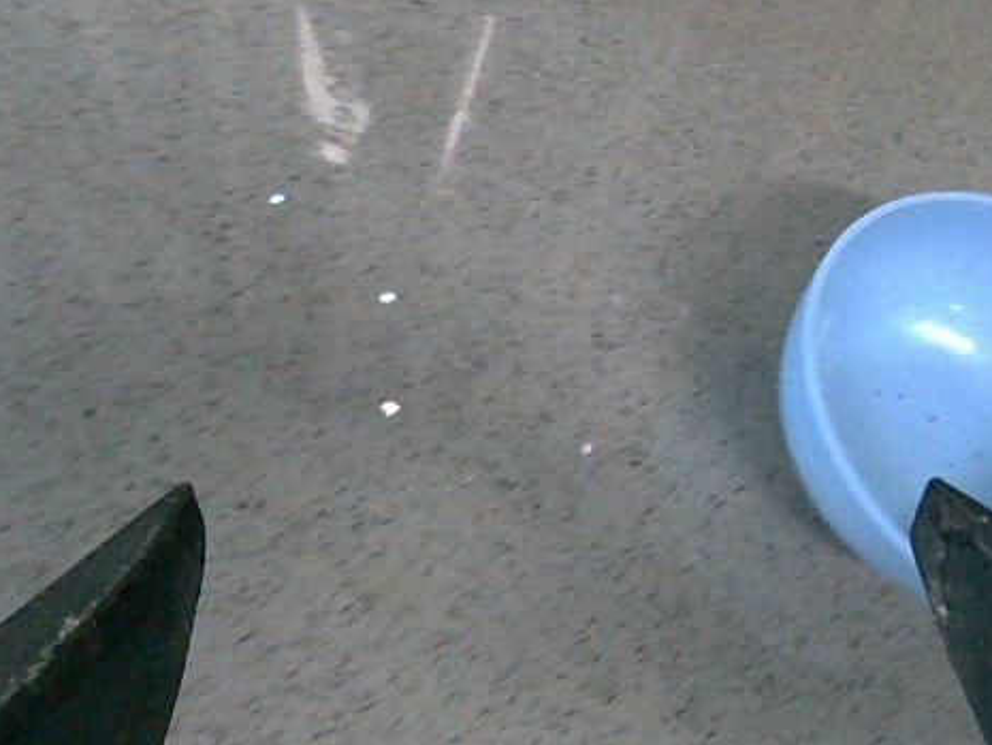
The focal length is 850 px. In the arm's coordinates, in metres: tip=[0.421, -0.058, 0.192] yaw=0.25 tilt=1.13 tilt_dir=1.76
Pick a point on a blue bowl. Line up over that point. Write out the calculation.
Blue bowl: pixel (971, 342)
Going straight down, the gripper lands at: (408, 735)
Offset right in the image ≈ 0.187 m
Offset up in the image ≈ 0.126 m
Image right, in the arm's axes = (cos(yaw), sin(yaw)) = (cos(0.25), sin(0.25)) = (0.969, 0.247)
Image up, in the arm's axes = (-sin(yaw), cos(yaw)) = (-0.247, 0.969)
Move = offset right × image right + offset up × image up = 0.187 × (0.969, 0.247) + 0.126 × (-0.247, 0.969) = (0.150, 0.168) m
Target = tip + move = (0.421, -0.058) + (0.150, 0.168) = (0.571, 0.110) m
Length of the move = √(0.150² + 0.168²) = 0.225 m
Lined up to begin with (within 0.02 m)? 0.225 ≥ 0.02, so no
